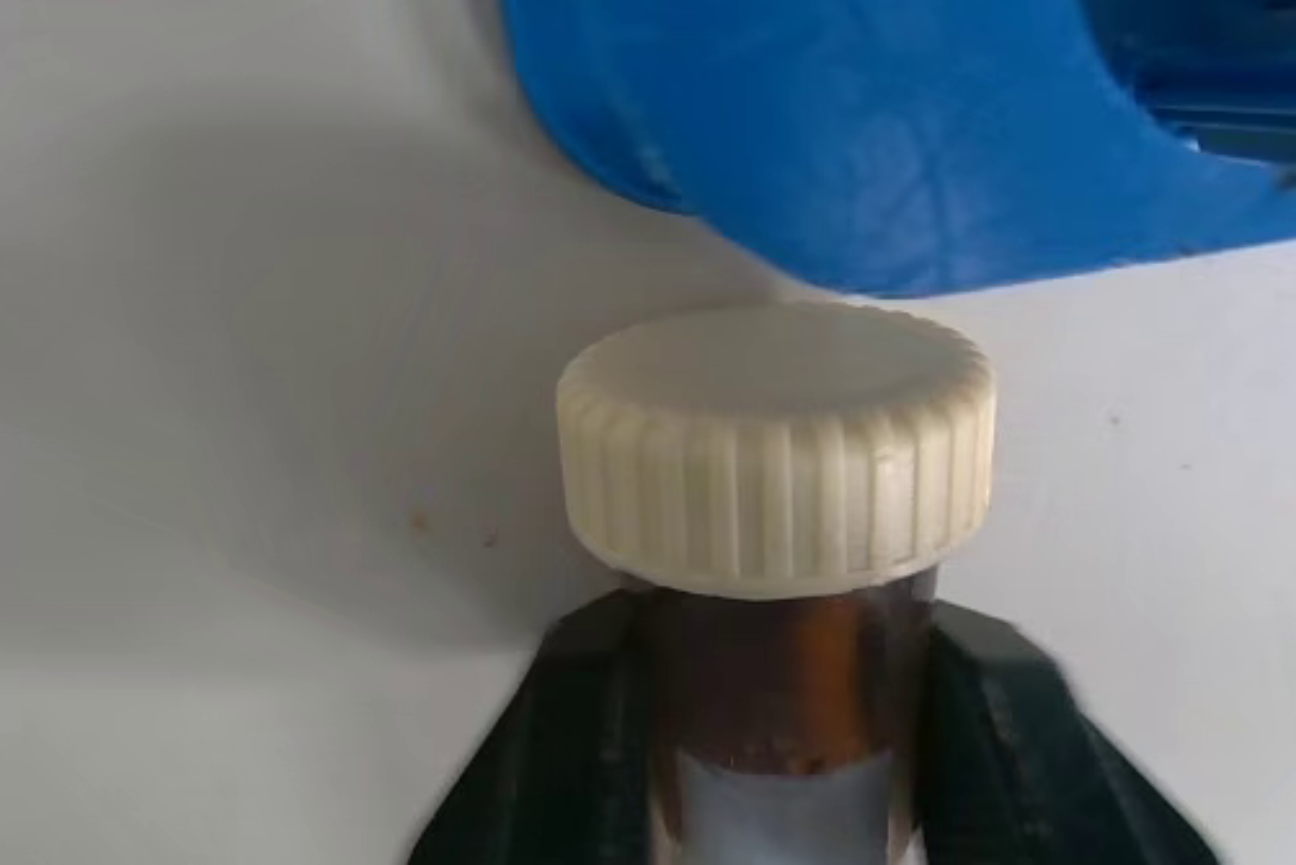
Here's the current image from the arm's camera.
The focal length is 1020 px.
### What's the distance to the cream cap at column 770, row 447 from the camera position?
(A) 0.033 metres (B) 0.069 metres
(B) 0.069 metres

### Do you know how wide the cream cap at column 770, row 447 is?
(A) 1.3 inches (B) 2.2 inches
(A) 1.3 inches

